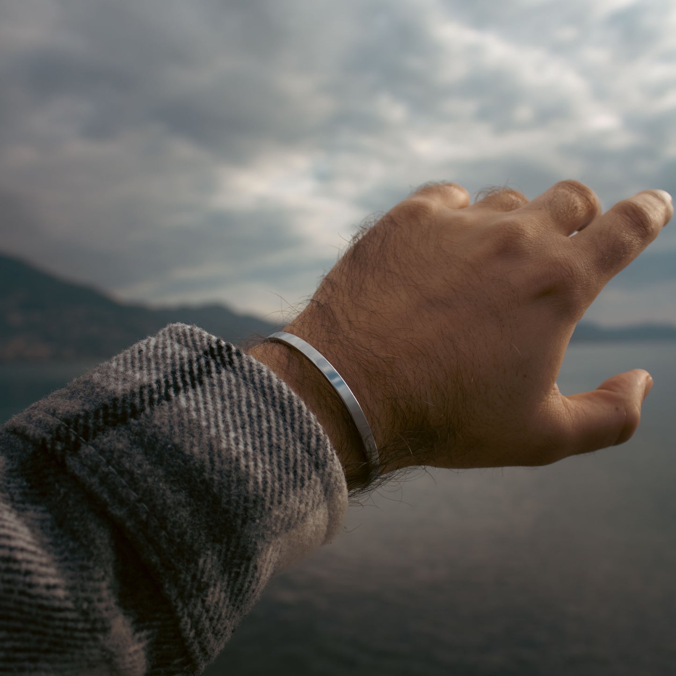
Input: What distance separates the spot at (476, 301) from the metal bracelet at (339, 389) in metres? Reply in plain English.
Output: distance from the spot at (476, 301) to the metal bracelet at (339, 389) is roughly 0.076 meters
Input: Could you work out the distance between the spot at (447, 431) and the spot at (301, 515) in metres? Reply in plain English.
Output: The spot at (301, 515) lies at a distance from the spot at (447, 431) of about 0.083 meters.
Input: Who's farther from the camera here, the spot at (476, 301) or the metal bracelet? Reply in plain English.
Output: Measured from the camera, the farther of the spot at (476, 301) and the metal bracelet is the spot at (476, 301).
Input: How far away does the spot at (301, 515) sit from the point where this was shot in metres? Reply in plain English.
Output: The distance from the camera to the spot at (301, 515) is 0.198 meters.
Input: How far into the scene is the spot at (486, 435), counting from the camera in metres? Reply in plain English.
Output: The z-distance from the camera to the spot at (486, 435) is 0.263 meters.
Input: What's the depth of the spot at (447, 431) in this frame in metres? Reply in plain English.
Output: The spot at (447, 431) lies at roughly 0.256 meters from the camera.
